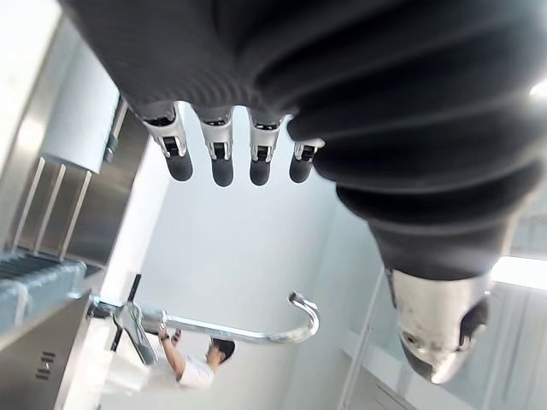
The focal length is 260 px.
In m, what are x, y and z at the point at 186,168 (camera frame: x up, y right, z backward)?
(0.026, -0.056, -0.153)

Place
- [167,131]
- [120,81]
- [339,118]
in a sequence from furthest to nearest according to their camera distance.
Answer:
[167,131] > [120,81] > [339,118]

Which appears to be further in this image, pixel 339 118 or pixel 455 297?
pixel 455 297

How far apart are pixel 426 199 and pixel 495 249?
3.1 centimetres

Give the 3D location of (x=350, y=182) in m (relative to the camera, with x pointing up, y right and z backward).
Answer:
(0.008, 0.018, -0.067)

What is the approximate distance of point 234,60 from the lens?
0.063m

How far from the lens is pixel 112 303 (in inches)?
15.72

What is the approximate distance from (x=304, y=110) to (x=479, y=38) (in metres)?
0.036

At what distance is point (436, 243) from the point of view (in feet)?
0.224

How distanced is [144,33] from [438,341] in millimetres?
136

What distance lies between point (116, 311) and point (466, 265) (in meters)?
0.456

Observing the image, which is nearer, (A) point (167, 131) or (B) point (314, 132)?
(B) point (314, 132)

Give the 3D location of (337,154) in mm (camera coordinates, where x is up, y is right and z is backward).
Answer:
(15, 14, -66)

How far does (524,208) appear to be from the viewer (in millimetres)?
64

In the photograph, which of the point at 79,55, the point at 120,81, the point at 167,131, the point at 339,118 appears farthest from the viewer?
the point at 79,55

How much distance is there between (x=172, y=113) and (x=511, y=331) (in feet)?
7.759

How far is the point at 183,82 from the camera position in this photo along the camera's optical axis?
0.252ft

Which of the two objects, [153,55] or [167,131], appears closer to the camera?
[153,55]

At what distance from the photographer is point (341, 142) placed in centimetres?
6.3

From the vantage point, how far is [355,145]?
62mm

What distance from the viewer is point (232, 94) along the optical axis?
0.255 feet

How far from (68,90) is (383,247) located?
27.6 centimetres

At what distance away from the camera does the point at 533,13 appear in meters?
0.045
